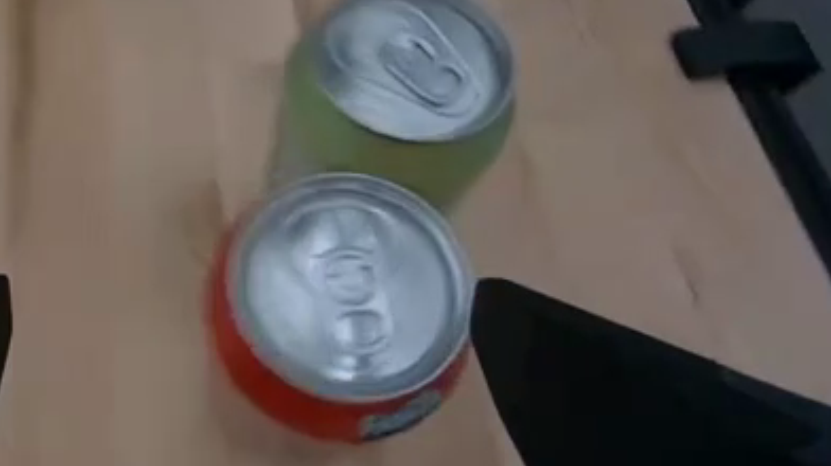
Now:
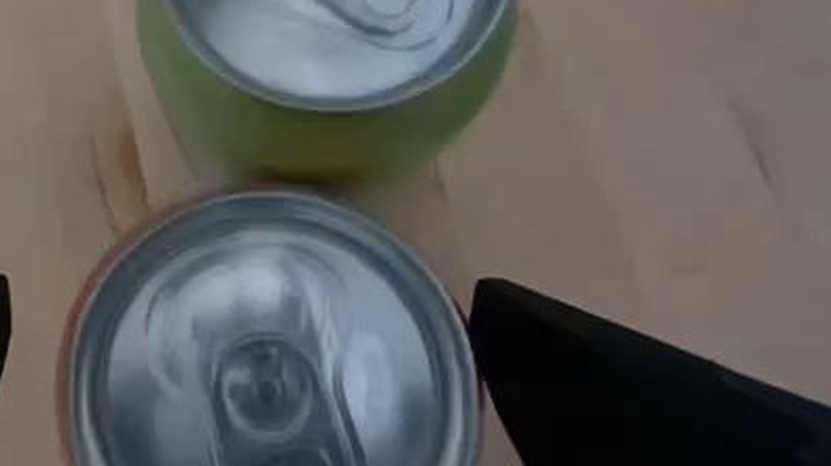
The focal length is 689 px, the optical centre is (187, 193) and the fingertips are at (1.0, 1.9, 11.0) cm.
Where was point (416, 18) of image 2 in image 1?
[456, 98]
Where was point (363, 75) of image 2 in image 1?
[422, 126]
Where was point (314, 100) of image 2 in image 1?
[393, 133]
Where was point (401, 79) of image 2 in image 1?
[445, 131]
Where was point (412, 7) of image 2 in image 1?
[454, 93]
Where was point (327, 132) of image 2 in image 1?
[396, 157]
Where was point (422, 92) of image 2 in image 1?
[457, 138]
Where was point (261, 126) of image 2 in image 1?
[356, 144]
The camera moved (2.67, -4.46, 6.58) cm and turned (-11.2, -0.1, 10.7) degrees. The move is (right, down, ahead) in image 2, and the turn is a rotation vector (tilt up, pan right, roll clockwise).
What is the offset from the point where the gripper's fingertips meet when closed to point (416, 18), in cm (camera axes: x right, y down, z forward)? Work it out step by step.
In image 1: (456, 98)
Lens distortion: small
Corrected for the turn = (456, 98) rotated by (11.2, 0.1, -10.7) degrees = (436, -97)
Disparity in y = -97 - 18 = -115 px
Pixels from centre = -97 - 193 = -290 px
Depth = (focal length · move down - pixels from centre · move ahead) / disparity = (689 · (-4.46) - (-290) · 6.58) / (-115) = (-3072.94 - (-1908.2)) / (-115) = -1164.74 / (-115) = 10.1 cm
Right of the camera = (x - centre x) · depth / focal length = (416 - 187) · 10.1 / 689 = 3.4 cm
Down from the camera = (y - centre y) · depth / focal length = (18 - 193) · 10.1 / 689 = -2.6 cm
Offset = (right, down, depth) - fingertips = (3.4, -2.6, 10.1) - (1.0, 1.9, 11.0) = (2.4, -4.5, -0.9) cm
Between the fingers? no
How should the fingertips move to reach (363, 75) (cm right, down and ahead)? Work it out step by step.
In image 1: (422, 126)
Lens distortion: small
Corrected for the turn = (422, 126) rotated by (11.2, 0.1, -10.7) degrees = (404, -59)
Disparity in y = -59 - 75 = -134 px
Pixels from centre = -59 - 193 = -252 px
Depth = (focal length · move down - pixels from centre · move ahead) / disparity = (689 · (-4.46) - (-252) · 6.58) / (-134) = (-3072.94 - (-1658.16)) / (-134) = -1414.78 / (-134) = 10.6 cm
Right of the camera = (x - centre x) · depth / focal length = (363 - 187) · 10.6 / 689 = 2.7 cm
Down from the camera = (y - centre y) · depth / focal length = (75 - 193) · 10.6 / 689 = -1.8 cm
Offset = (right, down, depth) - fingertips = (2.7, -1.8, 10.6) - (1.0, 1.9, 11.0) = (1.7, -3.7, -0.4) cm
Between the fingers? no
